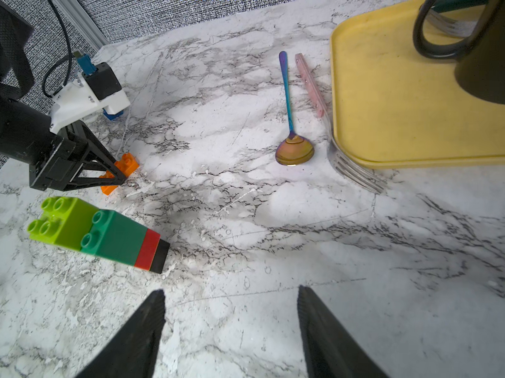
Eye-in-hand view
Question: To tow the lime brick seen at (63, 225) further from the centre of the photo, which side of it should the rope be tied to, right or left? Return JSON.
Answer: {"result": "left"}

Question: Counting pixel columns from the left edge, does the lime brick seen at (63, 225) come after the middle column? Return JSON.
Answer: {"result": "no"}

